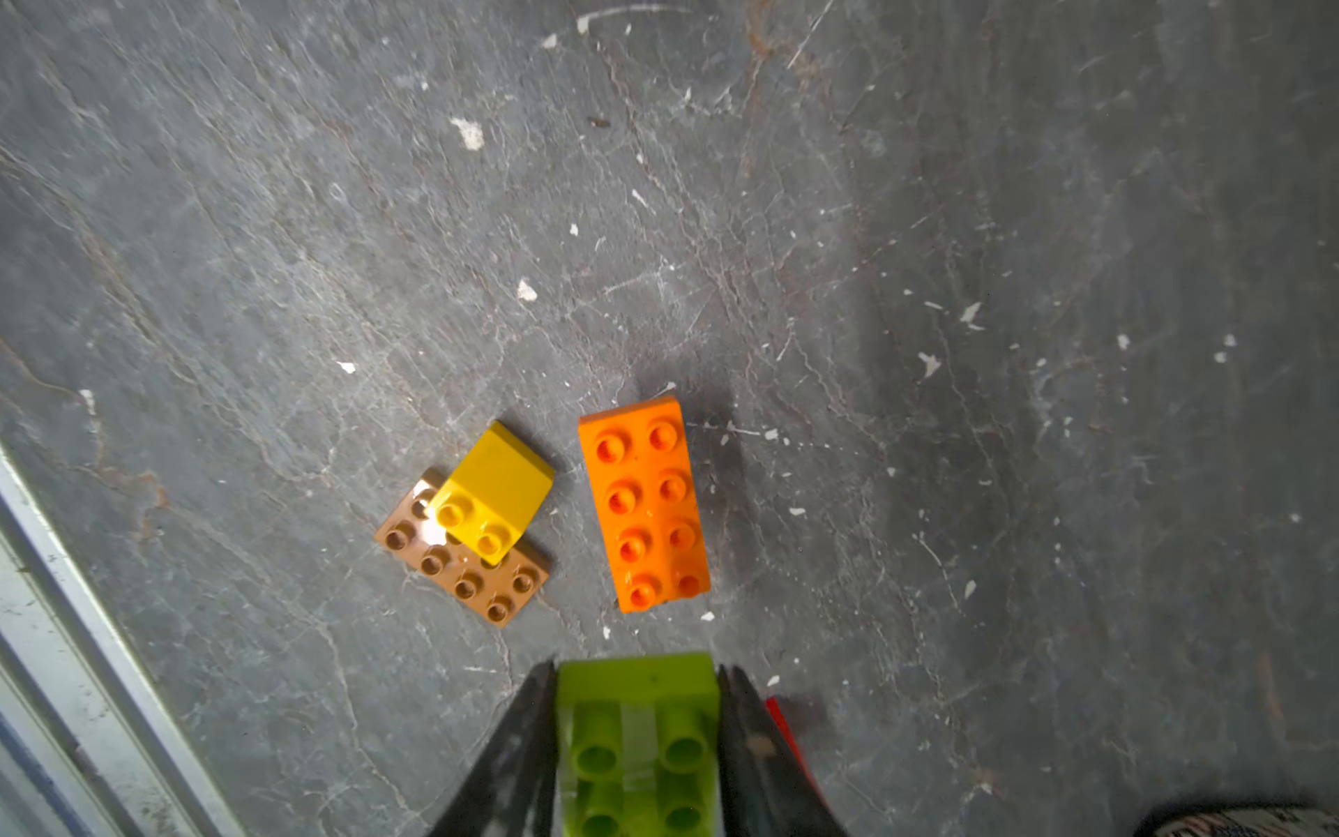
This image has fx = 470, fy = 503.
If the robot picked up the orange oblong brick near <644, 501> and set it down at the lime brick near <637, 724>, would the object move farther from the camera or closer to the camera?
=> Closer.
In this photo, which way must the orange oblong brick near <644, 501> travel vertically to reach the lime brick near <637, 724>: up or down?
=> Down.
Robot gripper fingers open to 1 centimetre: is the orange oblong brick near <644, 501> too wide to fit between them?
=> Yes.
